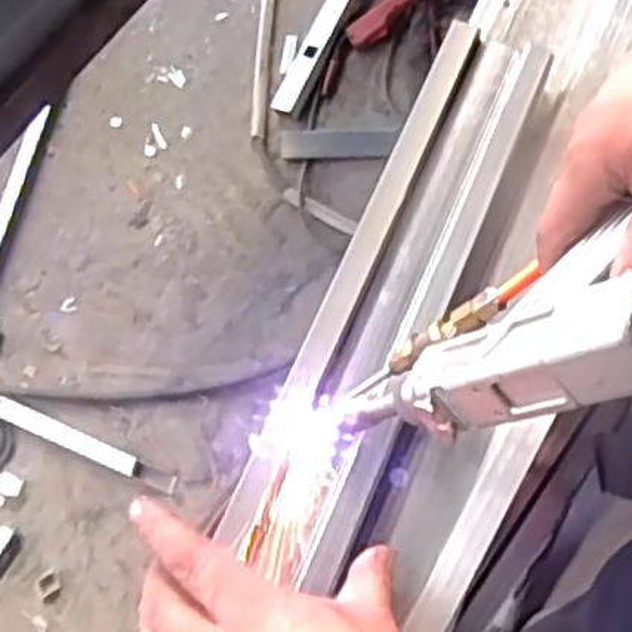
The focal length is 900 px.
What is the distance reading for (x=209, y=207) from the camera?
1493 millimetres

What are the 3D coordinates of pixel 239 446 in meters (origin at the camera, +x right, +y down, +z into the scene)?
(-0.113, 0.188, 1.428)

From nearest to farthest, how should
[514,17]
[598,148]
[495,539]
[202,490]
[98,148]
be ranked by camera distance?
[598,148] < [495,539] < [514,17] < [202,490] < [98,148]

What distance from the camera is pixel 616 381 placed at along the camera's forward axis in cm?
34.9

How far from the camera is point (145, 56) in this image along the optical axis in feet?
5.31

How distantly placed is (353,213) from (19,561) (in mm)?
697

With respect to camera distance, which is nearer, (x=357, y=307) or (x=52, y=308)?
(x=357, y=307)

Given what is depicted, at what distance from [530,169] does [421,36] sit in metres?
1.02

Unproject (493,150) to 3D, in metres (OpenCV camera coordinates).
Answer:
(0.115, -0.107, 0.565)

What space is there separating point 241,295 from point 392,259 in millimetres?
929

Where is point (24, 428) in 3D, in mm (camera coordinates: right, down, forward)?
(-432, 157, 1432)

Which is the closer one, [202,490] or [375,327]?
[375,327]

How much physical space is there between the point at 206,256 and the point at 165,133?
0.24 m

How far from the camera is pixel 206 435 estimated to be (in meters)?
1.42

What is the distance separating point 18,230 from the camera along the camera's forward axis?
1.53 metres

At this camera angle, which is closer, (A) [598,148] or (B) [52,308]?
(A) [598,148]

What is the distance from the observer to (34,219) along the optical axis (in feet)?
5.07

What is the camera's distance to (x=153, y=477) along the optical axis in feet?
4.67

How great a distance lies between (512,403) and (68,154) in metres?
1.32

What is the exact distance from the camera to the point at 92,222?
1554mm

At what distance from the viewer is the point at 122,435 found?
1.42 meters

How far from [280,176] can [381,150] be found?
0.17m

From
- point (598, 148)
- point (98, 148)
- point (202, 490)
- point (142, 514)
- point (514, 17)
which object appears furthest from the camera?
point (98, 148)
